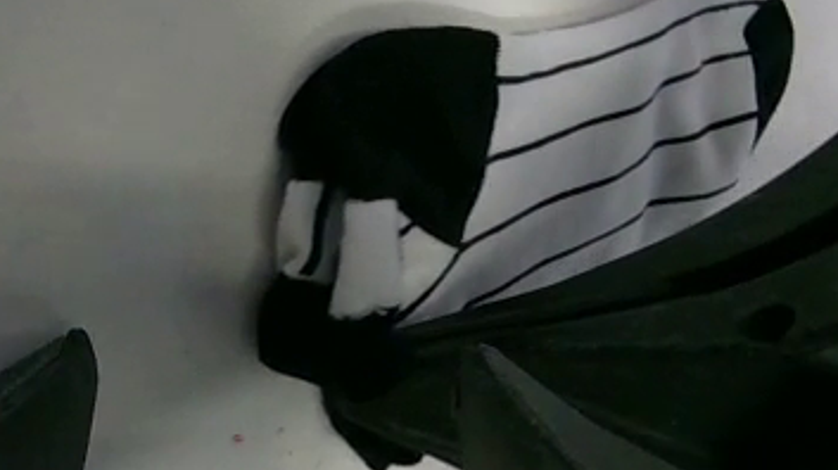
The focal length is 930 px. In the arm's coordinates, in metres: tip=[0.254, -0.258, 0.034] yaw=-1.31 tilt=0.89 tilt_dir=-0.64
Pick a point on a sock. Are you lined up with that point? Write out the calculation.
Sock: at (471, 167)
Going straight down, the gripper lands at: (183, 313)
Offset right in the image: about 0.065 m
Offset up in the image: about 0.017 m
Image right, in the arm's axes = (cos(yaw), sin(yaw)) = (cos(-1.31), sin(-1.31)) = (0.258, -0.966)
Image up, in the arm's axes = (-sin(yaw), cos(yaw)) = (0.966, 0.258)
Move = offset right * image right + offset up * image up = 0.065 * (0.258, -0.966) + 0.017 * (0.966, 0.258) = (0.033, -0.058) m
Goal = tip + move = (0.254, -0.258) + (0.033, -0.058) = (0.287, -0.316) m
Length of the move = sqrt(0.033^2 + (-0.058)^2) = 0.067 m
Lined up (within 0.02 m)? 0.067 >= 0.02, so no
